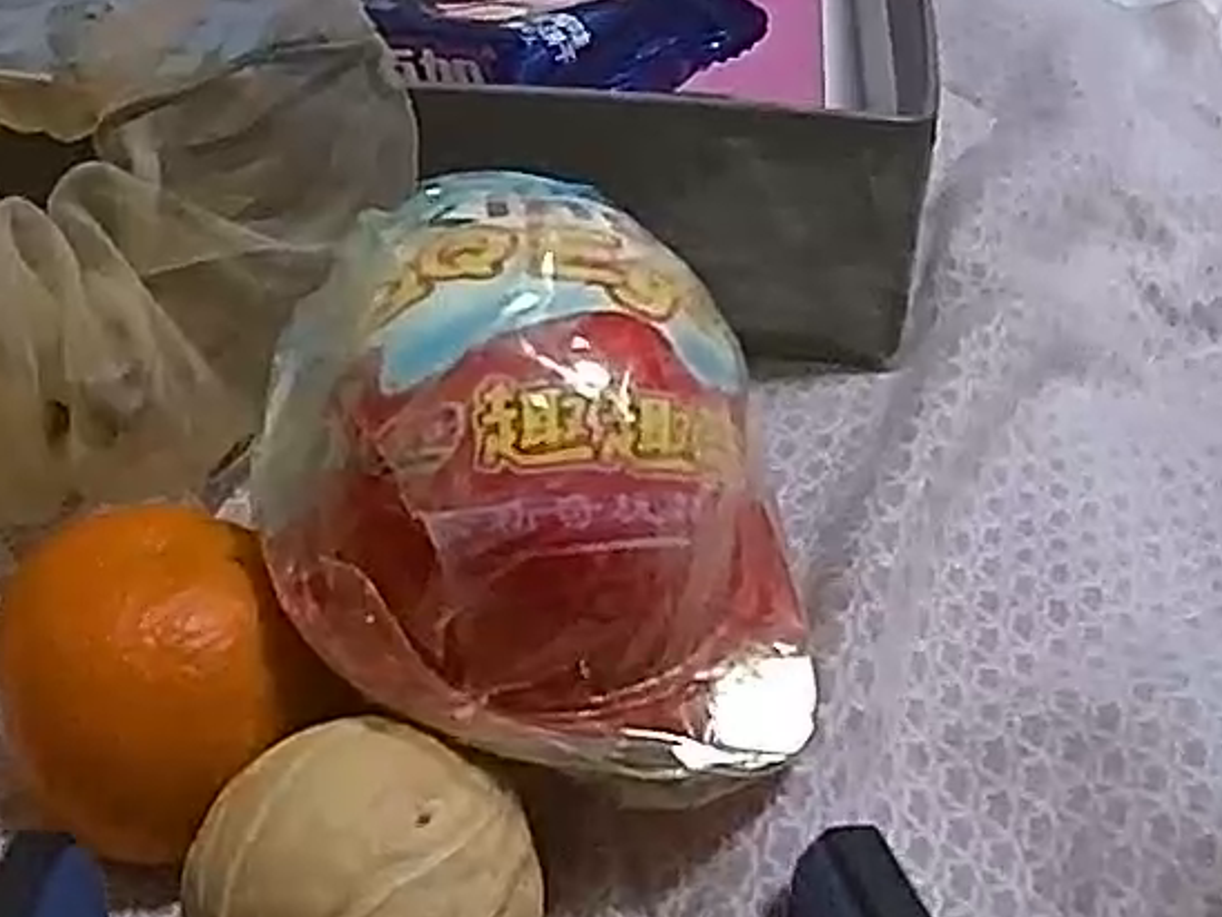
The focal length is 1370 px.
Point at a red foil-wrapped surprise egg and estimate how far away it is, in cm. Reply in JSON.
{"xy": [534, 512], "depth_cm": 11.9}
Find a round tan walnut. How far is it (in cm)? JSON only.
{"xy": [360, 904], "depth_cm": 11.4}
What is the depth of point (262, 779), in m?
0.123
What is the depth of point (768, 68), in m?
0.261
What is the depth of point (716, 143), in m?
0.182
